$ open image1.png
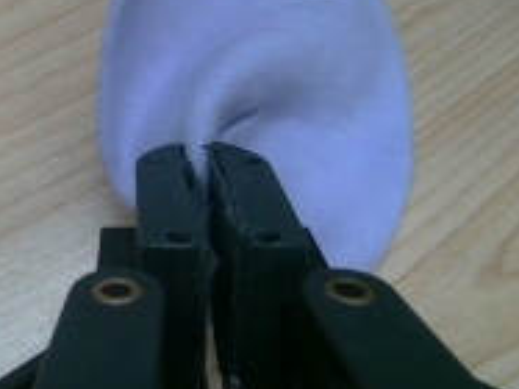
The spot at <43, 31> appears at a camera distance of 0.132 metres.
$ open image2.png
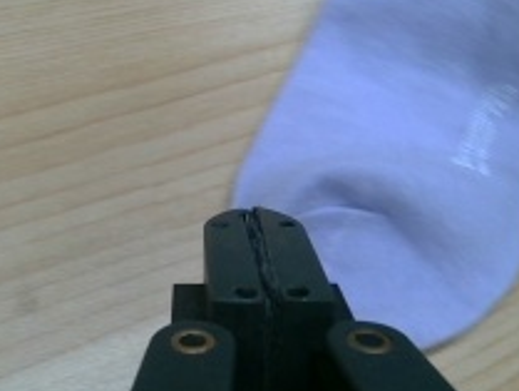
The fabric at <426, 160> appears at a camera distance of 0.164 metres.
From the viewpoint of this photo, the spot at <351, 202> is 0.151 metres away.
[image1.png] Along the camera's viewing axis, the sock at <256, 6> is 0.119 metres out.
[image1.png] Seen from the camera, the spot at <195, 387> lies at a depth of 0.077 metres.
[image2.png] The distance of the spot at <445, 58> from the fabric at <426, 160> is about 0.043 metres.
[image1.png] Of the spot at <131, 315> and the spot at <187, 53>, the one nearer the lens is the spot at <131, 315>.
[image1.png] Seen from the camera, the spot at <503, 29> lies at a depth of 0.155 metres.
